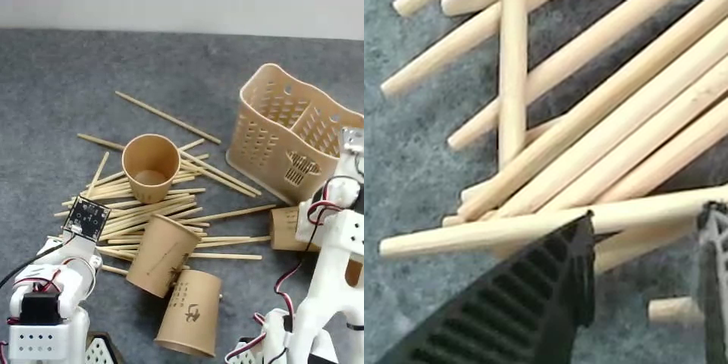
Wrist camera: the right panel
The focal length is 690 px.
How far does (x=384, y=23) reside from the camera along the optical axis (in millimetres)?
162

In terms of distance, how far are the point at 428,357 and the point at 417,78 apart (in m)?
0.074

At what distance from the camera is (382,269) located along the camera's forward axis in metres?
0.159

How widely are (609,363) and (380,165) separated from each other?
0.220ft

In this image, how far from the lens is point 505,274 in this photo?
10.9 cm

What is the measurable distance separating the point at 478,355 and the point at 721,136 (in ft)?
0.209

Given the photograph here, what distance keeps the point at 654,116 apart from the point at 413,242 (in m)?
0.056

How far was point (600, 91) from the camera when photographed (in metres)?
0.135

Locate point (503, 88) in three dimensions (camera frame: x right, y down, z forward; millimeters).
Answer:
(-9, -19, 140)

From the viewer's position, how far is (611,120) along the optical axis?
133mm

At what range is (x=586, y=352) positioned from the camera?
14.5 cm

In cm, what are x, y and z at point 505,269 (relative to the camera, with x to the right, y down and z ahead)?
(-0.6, 1.4, 11.0)

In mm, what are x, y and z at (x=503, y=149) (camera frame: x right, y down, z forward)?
(-9, -7, 140)

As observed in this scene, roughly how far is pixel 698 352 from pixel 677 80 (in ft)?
0.179

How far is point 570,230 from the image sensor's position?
0.122 metres

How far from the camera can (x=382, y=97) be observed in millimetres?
161

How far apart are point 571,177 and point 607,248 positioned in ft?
0.056

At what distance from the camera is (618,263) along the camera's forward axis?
142mm
